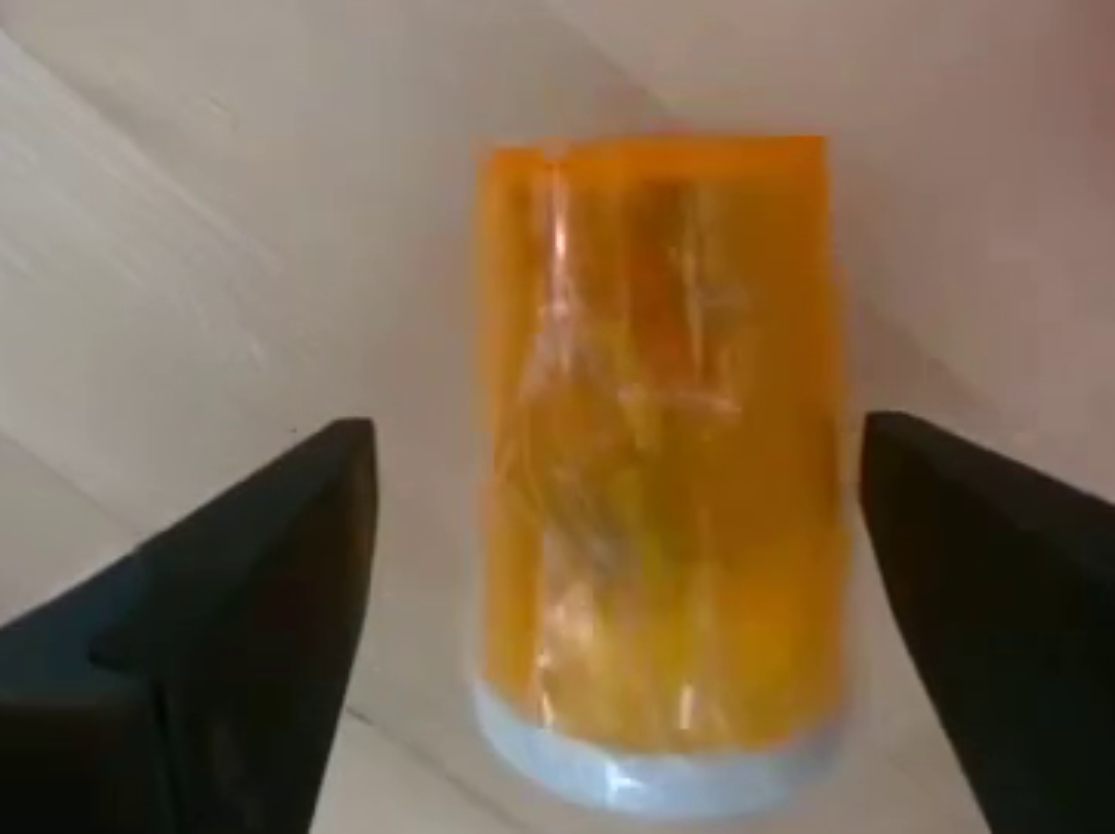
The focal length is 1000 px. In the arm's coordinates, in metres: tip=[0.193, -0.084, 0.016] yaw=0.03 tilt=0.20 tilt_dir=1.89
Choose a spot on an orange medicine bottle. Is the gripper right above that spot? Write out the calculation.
Orange medicine bottle: pixel (659, 467)
Where the gripper would land: (637, 465)
Error right in the picture: about 0.002 m
Error up in the picture: about 0.002 m
Picture right, in the arm's axes = (cos(yaw), sin(yaw)) = (cos(0.03), sin(0.03)) = (1.000, 0.030)
Picture up, in the arm's axes = (-sin(yaw), cos(yaw)) = (-0.030, 1.000)
Move = error right * picture right + error up * picture up = 0.002 * (1.000, 0.030) + 0.002 * (-0.030, 1.000) = (0.002, 0.002) m
New position = tip + move = (0.193, -0.084) + (0.002, 0.002) = (0.195, -0.082) m
Distance to move = sqrt(0.002^2 + 0.002^2) = 0.003 m
Lined up (within 0.02 m)? 0.003 < 0.02, so yes
